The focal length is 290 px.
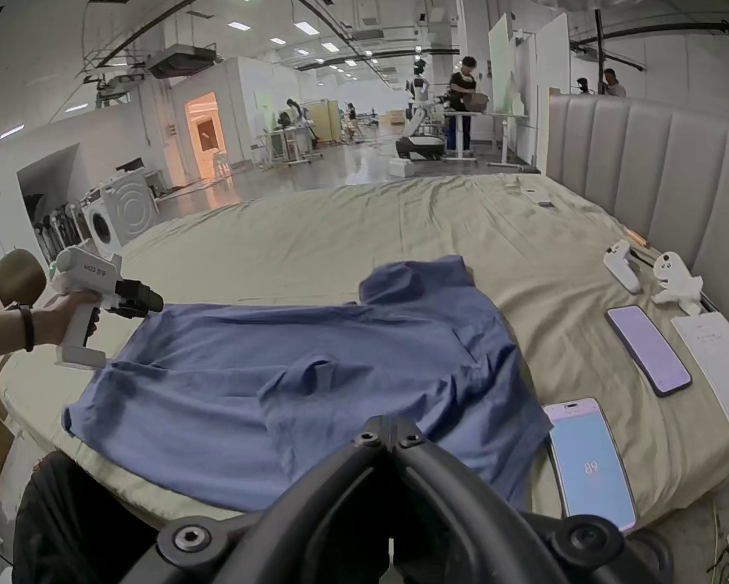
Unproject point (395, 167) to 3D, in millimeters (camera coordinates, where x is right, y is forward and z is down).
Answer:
(346, 3218, -1490)

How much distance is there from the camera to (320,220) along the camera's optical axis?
31.00 inches

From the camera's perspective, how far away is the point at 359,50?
563.6cm

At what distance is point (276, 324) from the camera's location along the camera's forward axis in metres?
0.430

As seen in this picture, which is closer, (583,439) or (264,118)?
(583,439)

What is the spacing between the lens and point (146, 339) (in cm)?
43.6

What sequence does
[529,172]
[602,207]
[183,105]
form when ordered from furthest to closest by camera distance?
[183,105]
[529,172]
[602,207]

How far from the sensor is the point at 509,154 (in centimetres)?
371.8

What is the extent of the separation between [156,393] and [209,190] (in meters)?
5.912

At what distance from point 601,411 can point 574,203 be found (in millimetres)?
708

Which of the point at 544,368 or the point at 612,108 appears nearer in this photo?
the point at 544,368

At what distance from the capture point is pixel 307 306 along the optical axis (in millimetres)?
449

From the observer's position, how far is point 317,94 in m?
6.271

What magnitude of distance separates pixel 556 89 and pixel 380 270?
43.65 inches

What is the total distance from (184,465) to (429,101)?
14.745 ft

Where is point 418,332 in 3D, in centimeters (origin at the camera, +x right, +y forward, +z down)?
(6.9, 36.5, 5.3)

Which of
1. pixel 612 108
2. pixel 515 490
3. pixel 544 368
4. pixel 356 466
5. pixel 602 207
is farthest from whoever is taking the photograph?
pixel 602 207

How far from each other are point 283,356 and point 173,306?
12.91 inches

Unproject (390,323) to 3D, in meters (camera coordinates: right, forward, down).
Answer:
(0.036, 0.391, 0.044)

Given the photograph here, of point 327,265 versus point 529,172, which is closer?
point 327,265

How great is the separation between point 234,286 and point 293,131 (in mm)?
6279

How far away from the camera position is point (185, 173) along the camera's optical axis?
641.8 cm

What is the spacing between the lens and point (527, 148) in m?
3.054
